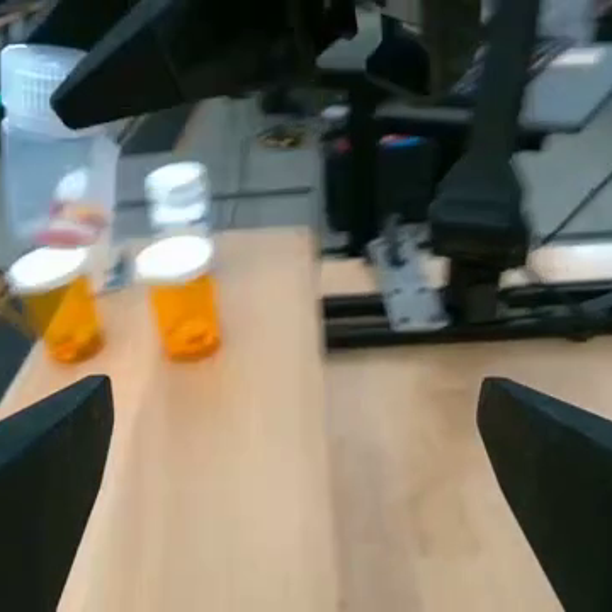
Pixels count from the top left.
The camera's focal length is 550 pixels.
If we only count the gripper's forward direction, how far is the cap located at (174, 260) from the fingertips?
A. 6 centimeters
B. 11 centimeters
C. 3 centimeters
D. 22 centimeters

D. 22 centimeters

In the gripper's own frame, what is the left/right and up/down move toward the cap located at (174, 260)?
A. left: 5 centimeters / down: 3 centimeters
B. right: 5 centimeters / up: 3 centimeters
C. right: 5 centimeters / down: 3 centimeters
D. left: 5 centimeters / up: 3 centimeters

A. left: 5 centimeters / down: 3 centimeters

